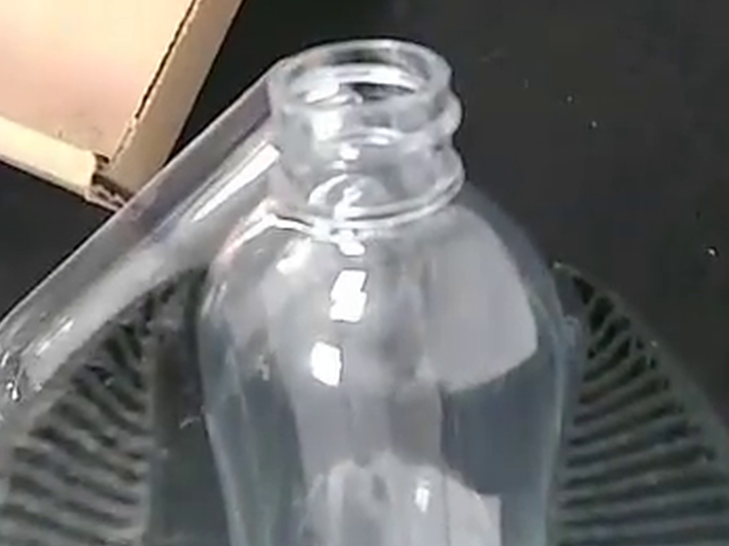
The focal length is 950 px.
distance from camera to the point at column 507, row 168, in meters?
It's roughly 0.217 meters from the lens.
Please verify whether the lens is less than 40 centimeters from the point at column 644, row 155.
yes
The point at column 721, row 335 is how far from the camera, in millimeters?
I'd estimate 217 millimeters.
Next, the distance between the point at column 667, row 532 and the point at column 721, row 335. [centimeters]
About 13.8 centimeters apart.
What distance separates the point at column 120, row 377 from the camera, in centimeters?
Estimated at 10.9 centimeters.
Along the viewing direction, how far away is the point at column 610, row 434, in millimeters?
It's roughly 101 millimeters from the lens.
